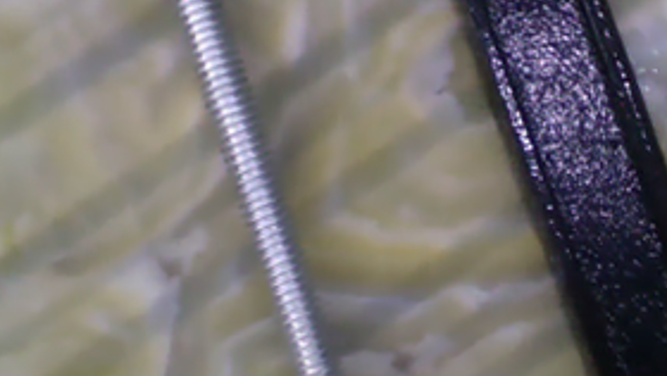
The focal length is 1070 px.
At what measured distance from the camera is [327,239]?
0.351 metres

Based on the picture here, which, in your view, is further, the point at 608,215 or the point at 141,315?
the point at 141,315

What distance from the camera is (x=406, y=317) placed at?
1.143 feet

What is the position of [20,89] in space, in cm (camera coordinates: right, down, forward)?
(-10.0, -3.1, 35.9)

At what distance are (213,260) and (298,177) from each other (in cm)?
3.9

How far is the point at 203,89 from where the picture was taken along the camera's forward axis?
336 mm

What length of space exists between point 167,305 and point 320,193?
6.1cm

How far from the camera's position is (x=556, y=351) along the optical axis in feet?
1.131

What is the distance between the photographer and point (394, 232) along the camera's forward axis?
35.0cm

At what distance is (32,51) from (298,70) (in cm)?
8.5

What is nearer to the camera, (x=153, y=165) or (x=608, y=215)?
(x=608, y=215)

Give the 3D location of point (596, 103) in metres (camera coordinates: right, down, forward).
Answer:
(0.083, -0.027, 0.335)

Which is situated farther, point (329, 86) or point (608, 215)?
point (329, 86)

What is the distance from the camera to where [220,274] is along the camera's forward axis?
352mm

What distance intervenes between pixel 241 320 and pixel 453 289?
0.070 metres

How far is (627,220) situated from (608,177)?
0.015m

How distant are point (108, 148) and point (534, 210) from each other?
139 mm

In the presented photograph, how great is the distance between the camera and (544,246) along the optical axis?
1.133ft

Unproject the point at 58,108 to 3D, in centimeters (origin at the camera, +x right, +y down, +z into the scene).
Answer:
(-8.8, -2.5, 35.8)

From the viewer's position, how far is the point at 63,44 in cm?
35.9

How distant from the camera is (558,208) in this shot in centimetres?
33.3
